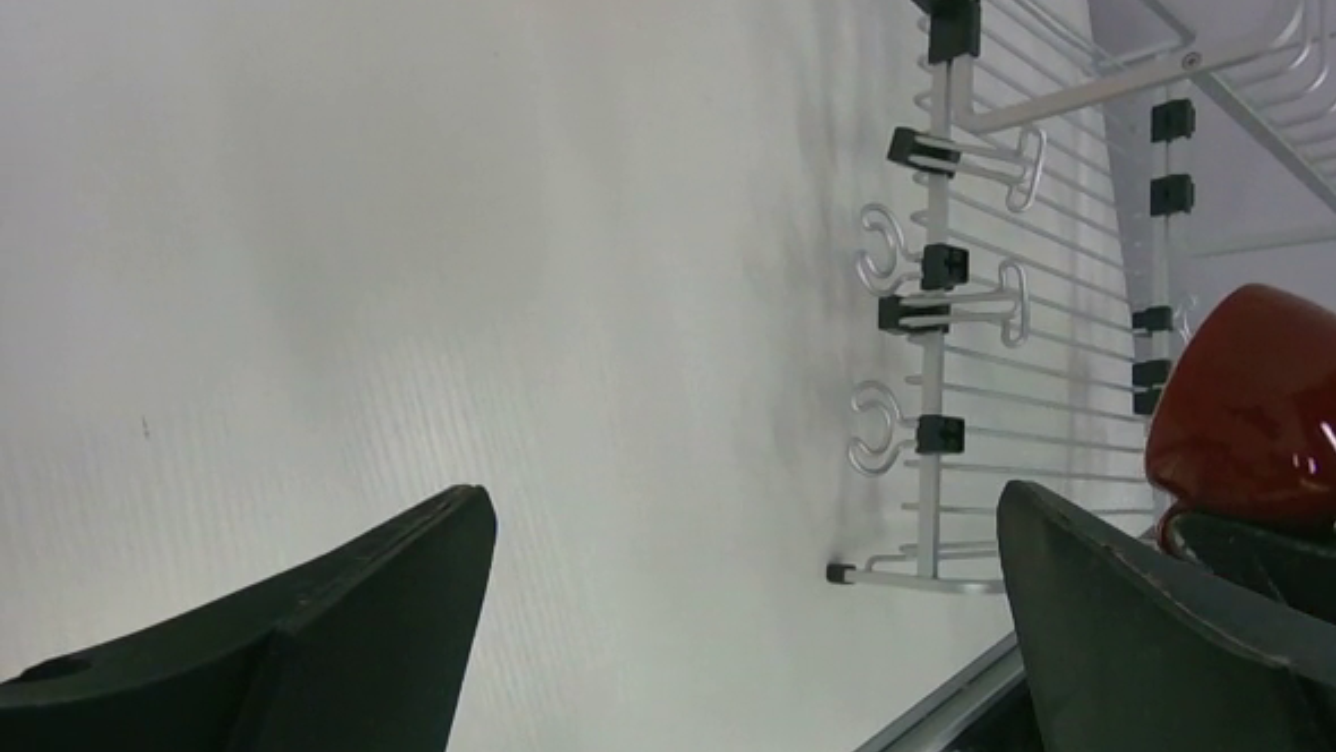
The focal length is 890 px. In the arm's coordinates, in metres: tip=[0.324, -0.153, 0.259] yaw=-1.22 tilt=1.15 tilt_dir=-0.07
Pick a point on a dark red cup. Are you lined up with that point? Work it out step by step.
Dark red cup: at (1285, 415)
Where the gripper would land if it went straight down: (317, 503)
Error right in the picture: about 0.320 m
Error up in the picture: about 0.035 m
Picture right, in the arm's axes = (cos(yaw), sin(yaw)) = (cos(-1.22), sin(-1.22)) = (0.344, -0.939)
Picture up, in the arm's axes = (-sin(yaw), cos(yaw)) = (0.939, 0.344)
Move = error right * picture right + error up * picture up = 0.320 * (0.344, -0.939) + 0.035 * (0.939, 0.344) = (0.143, -0.288) m
Goal = tip + move = (0.324, -0.153) + (0.143, -0.288) = (0.467, -0.441) m
Length of the move = sqrt(0.143^2 + (-0.288)^2) = 0.322 m
Lined up (within 0.02 m)? 0.322 >= 0.02, so no
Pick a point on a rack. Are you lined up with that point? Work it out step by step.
Rack: at (1024, 125)
Where the gripper would land if it went straight down: (317, 503)
Error right in the picture: about 0.303 m
Error up in the picture: about 0.194 m
Picture right, in the arm's axes = (cos(yaw), sin(yaw)) = (cos(-1.22), sin(-1.22)) = (0.344, -0.939)
Picture up, in the arm's axes = (-sin(yaw), cos(yaw)) = (0.939, 0.344)
Move = error right * picture right + error up * picture up = 0.303 * (0.344, -0.939) + 0.194 * (0.939, 0.344) = (0.286, -0.218) m
Goal = tip + move = (0.324, -0.153) + (0.286, -0.218) = (0.610, -0.371) m
Length of the move = sqrt(0.286^2 + (-0.218)^2) = 0.360 m
Lined up (within 0.02 m)? 0.360 >= 0.02, so no
